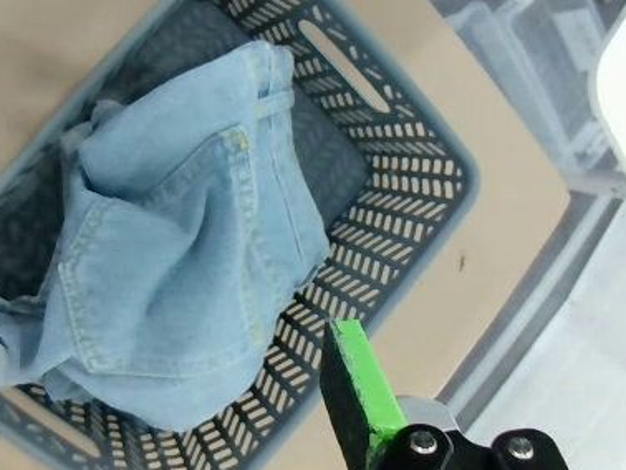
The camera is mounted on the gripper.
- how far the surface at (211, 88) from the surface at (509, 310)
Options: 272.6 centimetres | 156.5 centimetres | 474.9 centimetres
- 156.5 centimetres
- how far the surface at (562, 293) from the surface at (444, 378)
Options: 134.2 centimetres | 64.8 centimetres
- 134.2 centimetres
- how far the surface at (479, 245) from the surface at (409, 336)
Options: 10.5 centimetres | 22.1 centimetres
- 10.5 centimetres
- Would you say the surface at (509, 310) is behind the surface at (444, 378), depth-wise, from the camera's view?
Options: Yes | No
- Yes
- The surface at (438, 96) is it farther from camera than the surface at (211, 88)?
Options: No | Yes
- Yes
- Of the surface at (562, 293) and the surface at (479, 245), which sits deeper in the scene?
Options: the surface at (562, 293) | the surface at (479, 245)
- the surface at (562, 293)
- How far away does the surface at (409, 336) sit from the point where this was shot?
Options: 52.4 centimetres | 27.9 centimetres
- 52.4 centimetres
